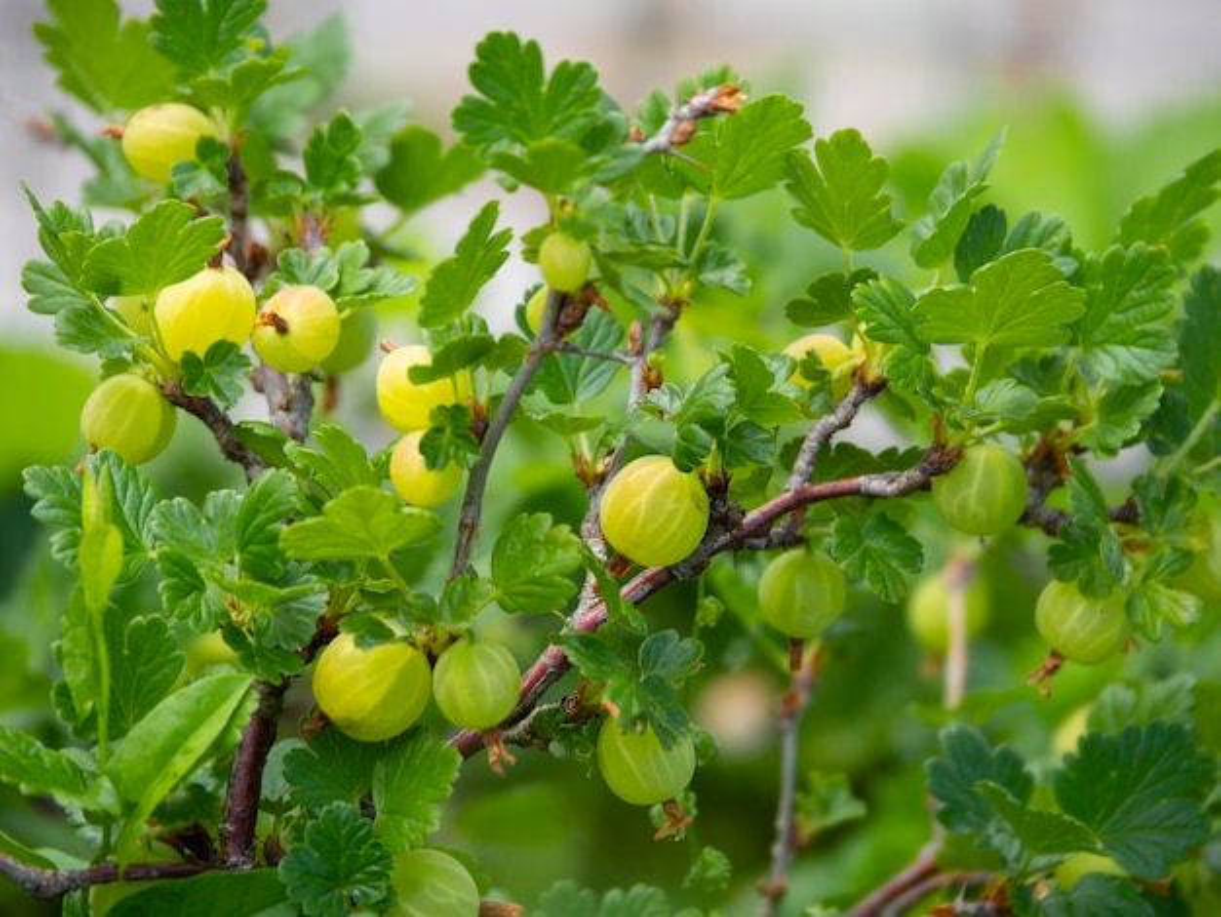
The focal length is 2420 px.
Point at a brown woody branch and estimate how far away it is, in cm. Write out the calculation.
Pixel: (701, 560)
Opposite edges: (451, 740), (935, 451)
Apparent size = √((935 − 451)² + (740 − 451)²) = 564 px
Physical size ≈ 8.3 cm
Depth = focal length × physical size / apparent size = 2420 × 8.3 / 564 = 35.6 cm
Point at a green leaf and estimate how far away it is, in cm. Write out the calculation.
Pixel: (170, 748)
Opposite edges: (119, 861), (227, 676)
Apparent size = √((227 − 119)² + (861 − 676)²) = 214 px
Physical size ≈ 2.9 cm
Depth = focal length × physical size / apparent size = 2420 × 2.9 / 214 = 32.8 cm
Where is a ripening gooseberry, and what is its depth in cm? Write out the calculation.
Pixel: (371, 687)
Opposite edges: (315, 679), (428, 693)
Apparent size = √((428 − 315)² + (693 − 679)²) = 114 px
Physical size ≈ 1.6 cm
Depth = focal length × physical size / apparent size = 2420 × 1.6 / 114 = 34.0 cm
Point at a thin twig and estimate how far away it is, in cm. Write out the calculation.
Pixel: (500, 430)
Opposite edges: (449, 576), (556, 291)
Apparent size = √((556 − 449)² + (576 − 291)²) = 304 px
Physical size ≈ 4.2 cm
Depth = focal length × physical size / apparent size = 2420 × 4.2 / 304 = 33.4 cm
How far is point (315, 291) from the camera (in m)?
0.363
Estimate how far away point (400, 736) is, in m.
0.351
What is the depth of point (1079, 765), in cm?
40.0
